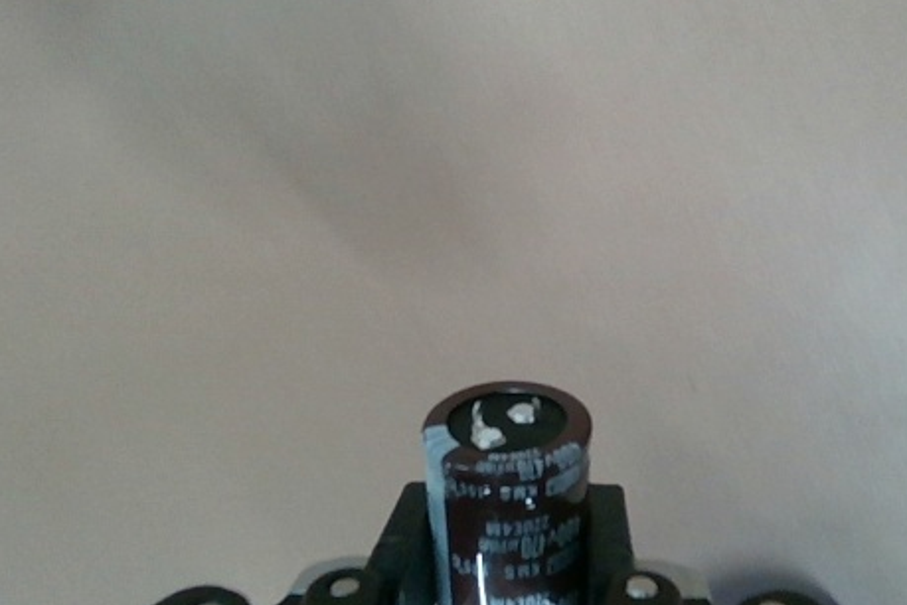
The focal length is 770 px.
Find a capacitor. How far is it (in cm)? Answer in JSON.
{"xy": [508, 524], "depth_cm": 12.9}
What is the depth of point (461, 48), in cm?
24.3
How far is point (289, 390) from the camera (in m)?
0.280
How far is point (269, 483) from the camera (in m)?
0.292
